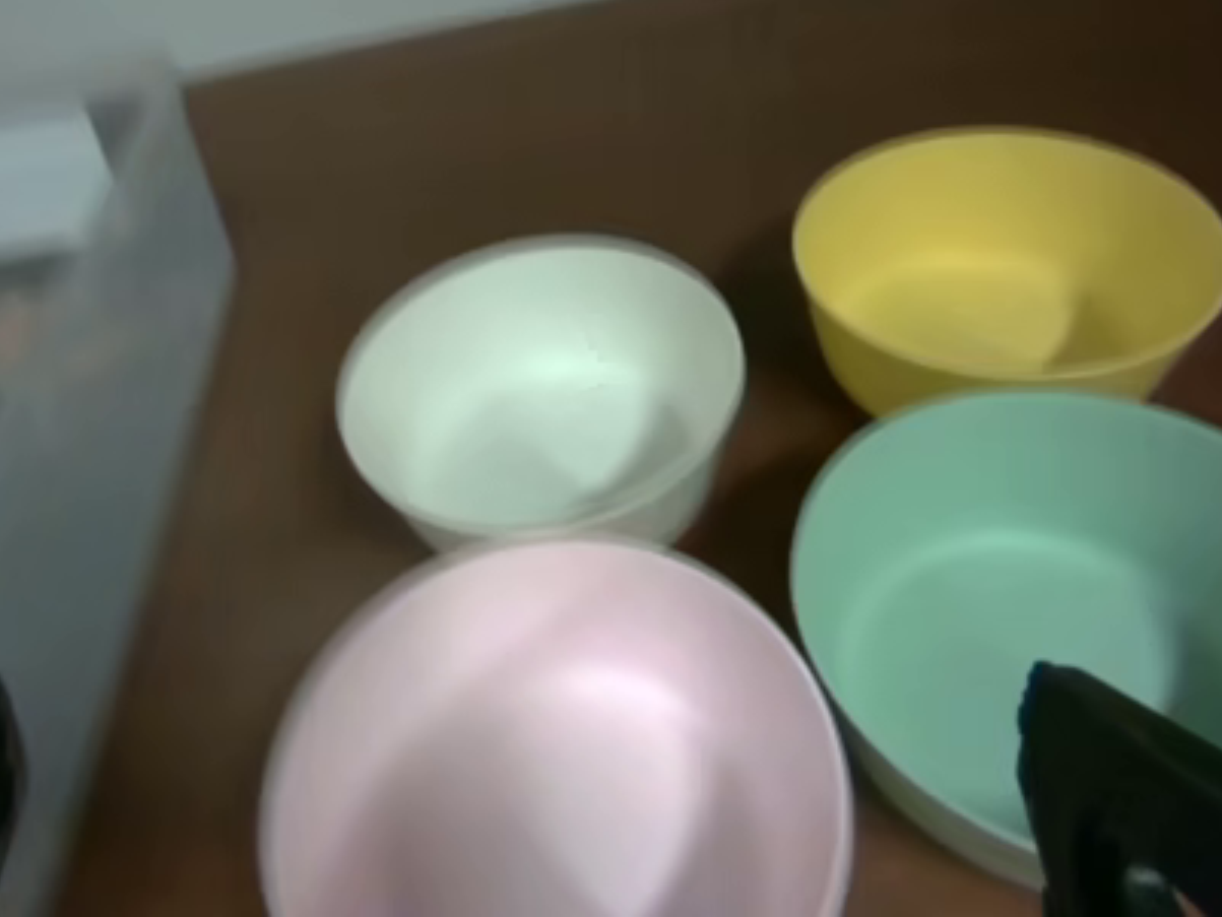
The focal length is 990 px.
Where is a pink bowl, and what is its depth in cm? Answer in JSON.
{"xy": [556, 754], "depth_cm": 24.9}
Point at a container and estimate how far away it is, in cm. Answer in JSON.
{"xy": [1016, 263], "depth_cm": 34.6}
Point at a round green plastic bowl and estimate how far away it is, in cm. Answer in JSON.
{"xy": [1049, 525], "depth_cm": 26.4}
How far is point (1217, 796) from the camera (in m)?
0.07
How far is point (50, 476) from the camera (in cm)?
26.2
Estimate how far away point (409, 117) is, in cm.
52.8
